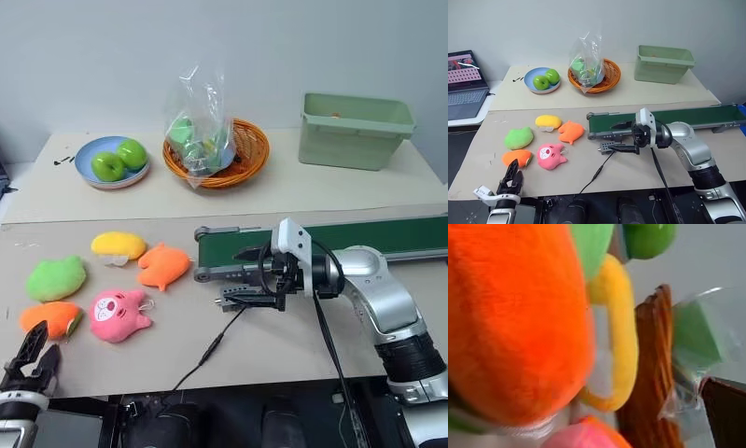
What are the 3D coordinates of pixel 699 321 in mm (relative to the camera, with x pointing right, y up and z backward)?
(112, 16, -527)

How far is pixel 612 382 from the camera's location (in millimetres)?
293

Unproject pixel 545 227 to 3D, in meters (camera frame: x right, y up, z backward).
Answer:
(-0.012, 0.026, -0.108)

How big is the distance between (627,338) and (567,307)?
0.186 metres

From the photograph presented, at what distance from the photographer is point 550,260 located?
0.354 ft

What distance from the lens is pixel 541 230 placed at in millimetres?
107

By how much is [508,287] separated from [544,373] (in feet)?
0.077

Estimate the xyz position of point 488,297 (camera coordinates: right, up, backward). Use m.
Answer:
(-0.024, 0.009, -0.096)

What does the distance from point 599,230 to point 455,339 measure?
96mm

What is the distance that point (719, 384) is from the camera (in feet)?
0.339

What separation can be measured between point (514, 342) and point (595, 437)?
7.7 cm

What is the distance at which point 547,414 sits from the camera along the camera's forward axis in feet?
0.407

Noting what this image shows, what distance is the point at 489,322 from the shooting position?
96 millimetres

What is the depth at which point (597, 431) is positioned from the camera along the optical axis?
0.564 feet

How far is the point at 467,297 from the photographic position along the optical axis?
9.4cm

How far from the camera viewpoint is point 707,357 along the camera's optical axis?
501 millimetres
